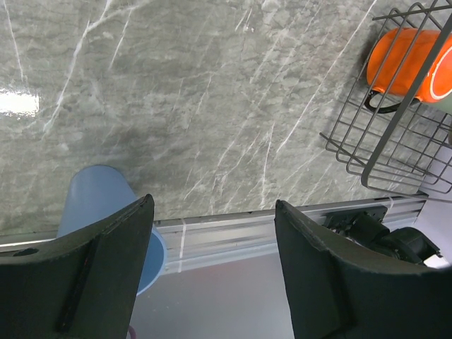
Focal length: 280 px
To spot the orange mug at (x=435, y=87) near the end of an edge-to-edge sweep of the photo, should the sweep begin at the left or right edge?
left
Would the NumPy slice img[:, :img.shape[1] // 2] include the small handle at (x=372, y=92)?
no
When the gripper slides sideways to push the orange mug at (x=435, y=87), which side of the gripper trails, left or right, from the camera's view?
left
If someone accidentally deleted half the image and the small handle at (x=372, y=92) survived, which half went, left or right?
left
